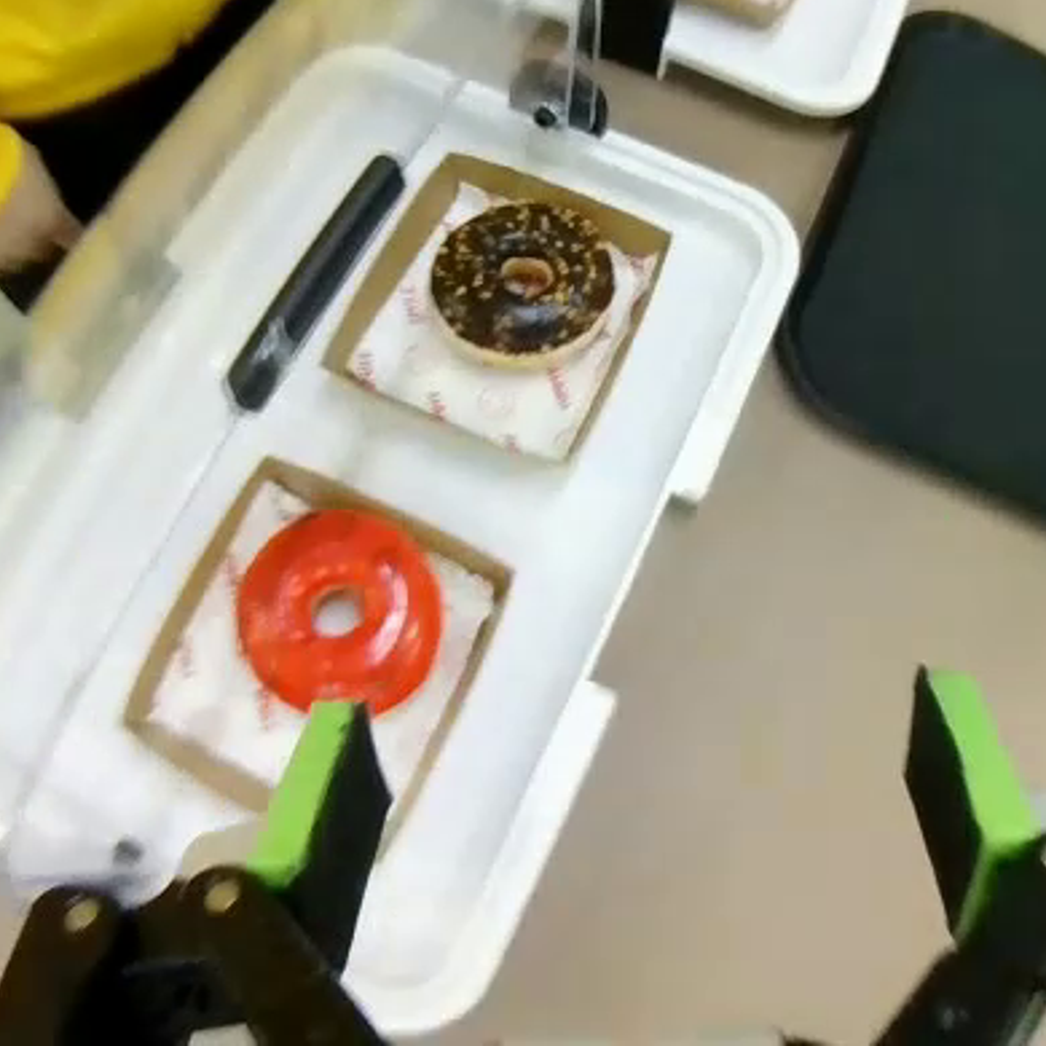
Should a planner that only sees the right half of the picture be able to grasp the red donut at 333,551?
No.
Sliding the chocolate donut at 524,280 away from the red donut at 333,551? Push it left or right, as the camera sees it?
Right.
